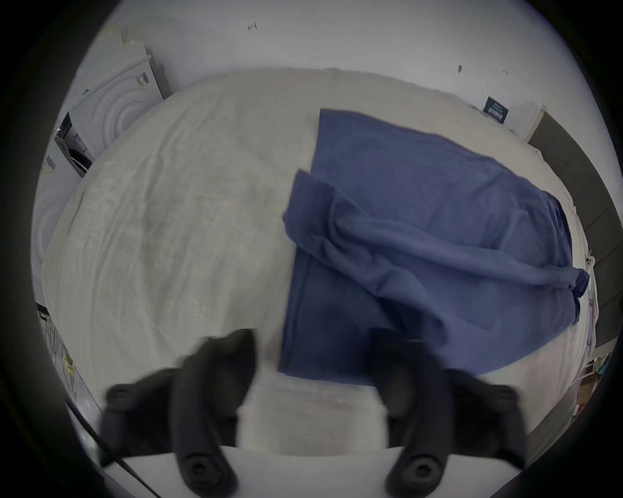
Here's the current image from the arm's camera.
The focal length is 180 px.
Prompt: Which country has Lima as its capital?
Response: Peru

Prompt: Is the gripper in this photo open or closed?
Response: It is open

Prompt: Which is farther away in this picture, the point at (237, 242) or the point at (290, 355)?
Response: the point at (237, 242)

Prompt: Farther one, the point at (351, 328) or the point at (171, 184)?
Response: the point at (171, 184)

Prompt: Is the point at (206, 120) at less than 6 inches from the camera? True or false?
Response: false

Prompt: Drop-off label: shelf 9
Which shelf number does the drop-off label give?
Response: The label gives shelf 9.

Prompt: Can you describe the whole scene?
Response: A wide-angle camera looks at a pale, cloth-like surface with a piece of blue fabric lying partly folded on it. Blurry black gripper fingers stand at the bottom of the view. Behind the surface are a white wall, white panels with round shapes on the left and a grey structure on the right.

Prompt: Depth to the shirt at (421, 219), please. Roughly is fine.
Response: around 6 inches

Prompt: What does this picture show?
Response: A crumpled, partly folded piece of blue fabric lies on a pale covered surface in front of dark gripper fingers.

